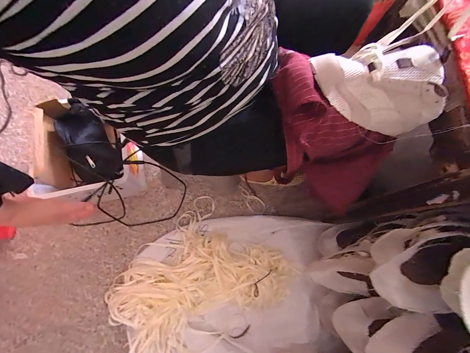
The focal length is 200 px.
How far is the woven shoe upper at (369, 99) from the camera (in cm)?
31.1
